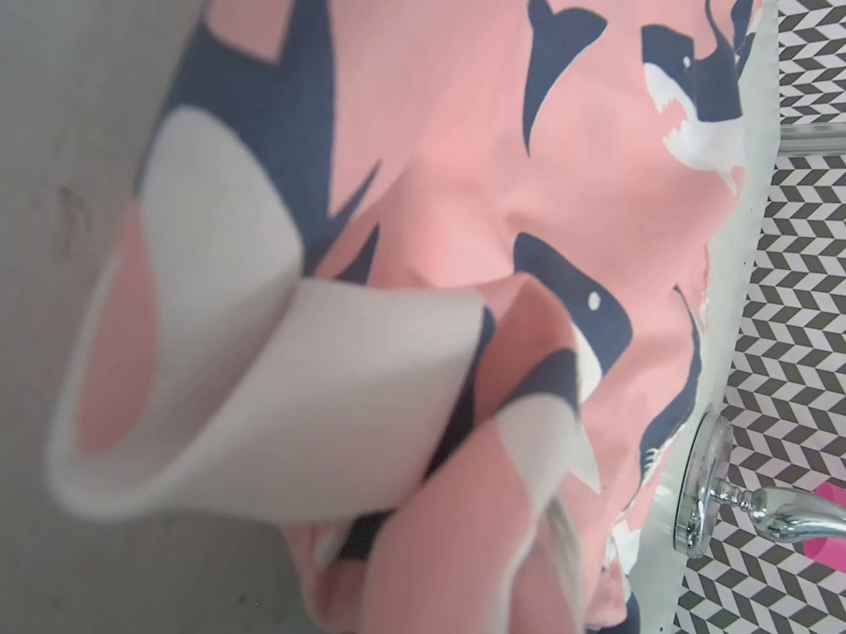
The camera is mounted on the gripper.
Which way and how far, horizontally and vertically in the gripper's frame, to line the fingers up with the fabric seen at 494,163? 0.024 m right; 0.061 m up
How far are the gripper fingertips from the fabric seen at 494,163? about 0.076 m
